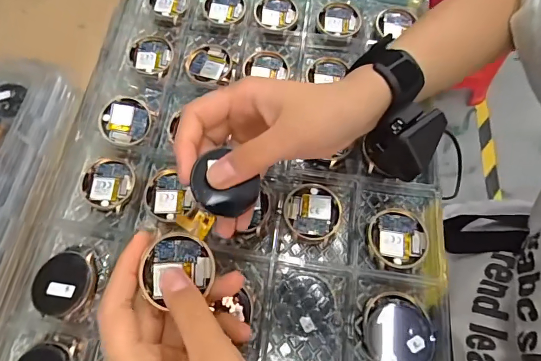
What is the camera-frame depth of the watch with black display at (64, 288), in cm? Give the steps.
Edge pixels: (64, 251), (64, 319)
True span across the line of sight ≈ 4.9 cm
Apparent span = 319 - 251 = 68 px
Focal length ≈ 390 px
Distance from the camera = focal length · true span / apparent span = 390 · 4.9 / 68 = 28.1 cm
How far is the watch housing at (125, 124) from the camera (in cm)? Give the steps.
Edge pixels: (99, 121), (150, 121)
True span across the line of sight ≈ 4.5 cm
Apparent span = 150 - 99 = 51 px
Distance from the camera = focal length · true span / apparent span = 390 · 4.5 / 51 = 34.4 cm
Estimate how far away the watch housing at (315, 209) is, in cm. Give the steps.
Edge pixels: (282, 212), (341, 212)
True span across the line of sight ≈ 4.6 cm
Apparent span = 341 - 282 = 59 px
Distance from the camera = focal length · true span / apparent span = 390 · 4.6 / 59 = 30.4 cm
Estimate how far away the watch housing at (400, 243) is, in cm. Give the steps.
Edge pixels: (366, 240), (427, 240)
True span across the line of sight ≈ 4.6 cm
Apparent span = 427 - 366 = 61 px
Distance from the camera = focal length · true span / apparent span = 390 · 4.6 / 61 = 29.4 cm
